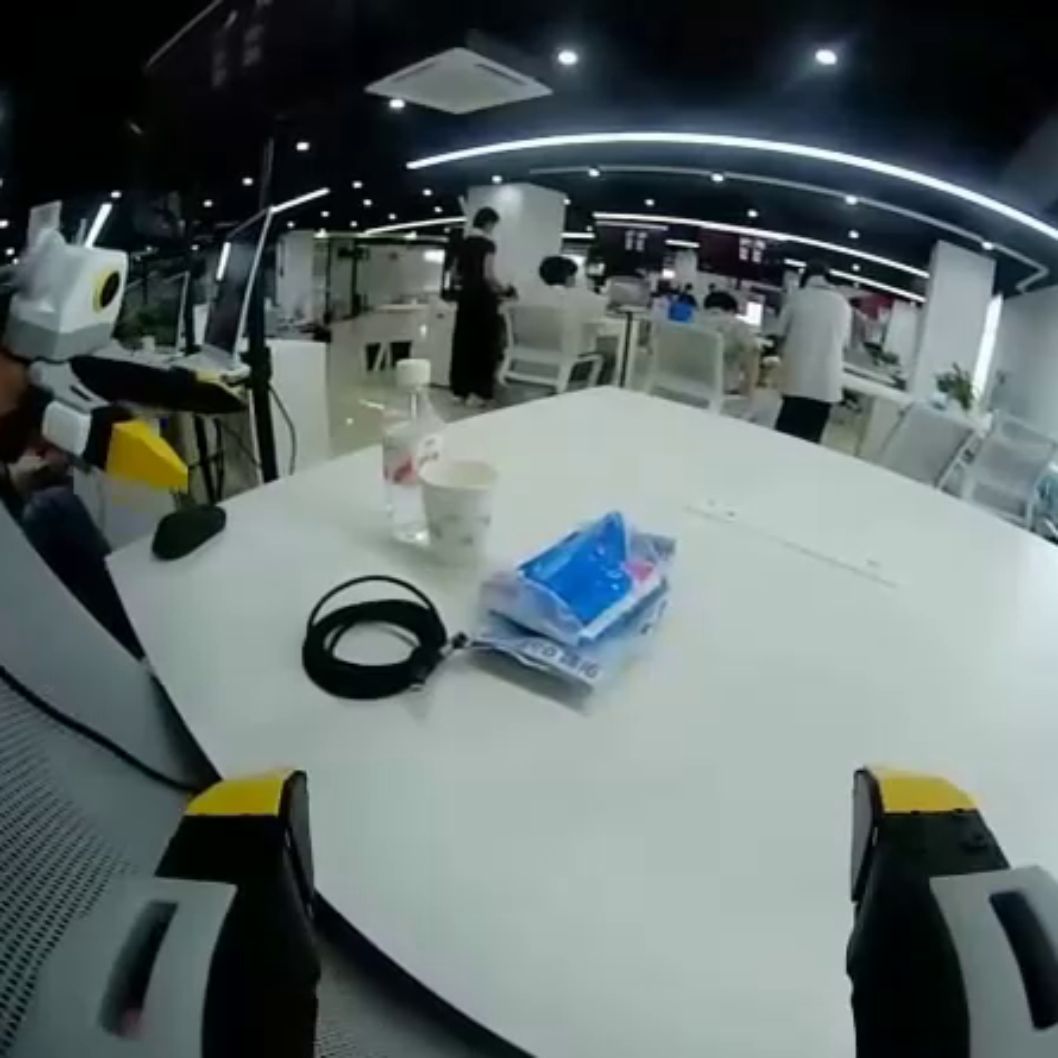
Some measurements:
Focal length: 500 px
Question: To pick up the white paper cup at (455, 486), how wide is it across?
Answer: 2 inches

Question: How much does the white paper cup at (455, 486) measure along its longest side?
Answer: 4 inches

